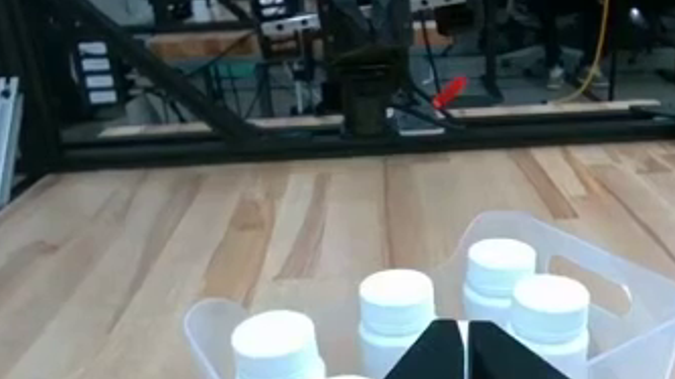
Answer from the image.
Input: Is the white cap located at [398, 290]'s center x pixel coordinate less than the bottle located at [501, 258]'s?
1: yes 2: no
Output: 1
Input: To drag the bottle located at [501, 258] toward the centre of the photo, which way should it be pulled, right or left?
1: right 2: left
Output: 2
